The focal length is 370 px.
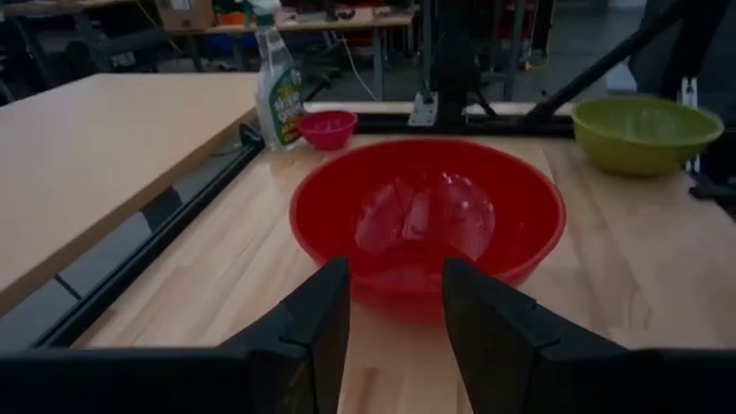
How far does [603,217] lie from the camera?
49.1 centimetres

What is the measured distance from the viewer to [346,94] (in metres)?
3.301

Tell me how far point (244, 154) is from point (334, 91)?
2.905 metres

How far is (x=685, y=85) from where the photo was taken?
59.4 cm

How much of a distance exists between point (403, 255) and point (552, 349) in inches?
13.93

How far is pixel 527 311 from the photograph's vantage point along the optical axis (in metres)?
0.072

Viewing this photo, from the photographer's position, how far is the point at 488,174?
43.8 centimetres

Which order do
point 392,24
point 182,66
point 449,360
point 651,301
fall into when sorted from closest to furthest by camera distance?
1. point 449,360
2. point 651,301
3. point 392,24
4. point 182,66

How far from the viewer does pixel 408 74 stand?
3659 mm

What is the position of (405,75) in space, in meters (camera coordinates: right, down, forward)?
(0.340, -1.326, 3.645)

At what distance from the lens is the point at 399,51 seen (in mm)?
3614

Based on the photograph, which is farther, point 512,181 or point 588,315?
point 512,181

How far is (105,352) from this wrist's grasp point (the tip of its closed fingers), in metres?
0.083

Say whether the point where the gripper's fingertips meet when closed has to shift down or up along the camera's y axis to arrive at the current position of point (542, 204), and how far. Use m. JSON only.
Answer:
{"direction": "up", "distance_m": 0.025}

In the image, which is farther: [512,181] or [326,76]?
[326,76]

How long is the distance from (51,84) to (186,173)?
139.65 inches

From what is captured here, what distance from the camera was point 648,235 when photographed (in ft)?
1.499

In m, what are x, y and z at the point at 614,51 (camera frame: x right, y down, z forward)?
(0.402, -0.263, 0.607)

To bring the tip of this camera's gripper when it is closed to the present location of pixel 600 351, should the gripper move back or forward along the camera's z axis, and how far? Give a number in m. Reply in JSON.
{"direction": "back", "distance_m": 0.052}

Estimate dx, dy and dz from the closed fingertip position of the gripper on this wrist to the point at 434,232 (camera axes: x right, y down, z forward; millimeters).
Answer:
(62, 6, 313)

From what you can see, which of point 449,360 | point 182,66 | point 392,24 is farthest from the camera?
point 182,66

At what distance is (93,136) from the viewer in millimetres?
767

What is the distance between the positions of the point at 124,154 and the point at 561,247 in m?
0.737

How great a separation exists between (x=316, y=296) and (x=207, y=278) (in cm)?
42.1

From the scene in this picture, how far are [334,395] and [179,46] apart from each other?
13.208 feet

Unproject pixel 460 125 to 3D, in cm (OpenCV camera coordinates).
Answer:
(17.4, -16.4, 72.1)

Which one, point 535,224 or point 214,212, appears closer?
point 535,224
